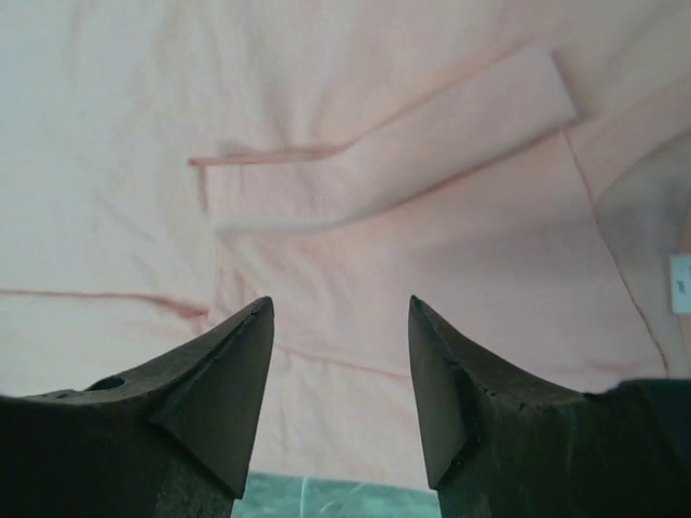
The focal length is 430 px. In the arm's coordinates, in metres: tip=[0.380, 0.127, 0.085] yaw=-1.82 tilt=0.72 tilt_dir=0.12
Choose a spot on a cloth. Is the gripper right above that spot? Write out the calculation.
Cloth: at (119, 91)
Where the gripper would land: (389, 262)
Error right in the image ≈ -0.160 m
Error up in the image ≈ 0.091 m
Image right, in the arm's axes = (cos(yaw), sin(yaw)) = (cos(-1.82), sin(-1.82)) = (-0.247, -0.969)
Image up, in the arm's axes = (-sin(yaw), cos(yaw)) = (0.969, -0.247)
Move = error right * image right + error up * image up = -0.160 * (-0.247, -0.969) + 0.091 * (0.969, -0.247) = (0.128, 0.133) m
New position = tip + move = (0.380, 0.127) + (0.128, 0.133) = (0.508, 0.260) m
Length of the move = sqrt(0.128^2 + 0.133^2) = 0.185 m
Lined up (within 0.02 m)? 0.185 >= 0.02, so no
